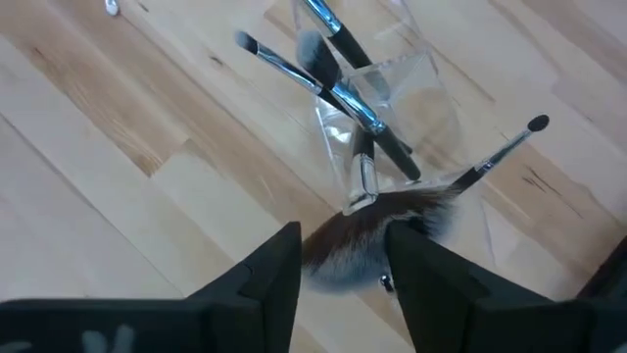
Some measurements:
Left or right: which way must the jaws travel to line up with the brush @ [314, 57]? left
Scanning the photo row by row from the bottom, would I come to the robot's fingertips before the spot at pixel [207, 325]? no
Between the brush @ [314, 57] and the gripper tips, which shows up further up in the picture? the brush @ [314, 57]
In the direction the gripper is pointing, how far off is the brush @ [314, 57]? 5.2 cm
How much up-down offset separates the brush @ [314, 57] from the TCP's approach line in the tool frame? up: 5.6 cm
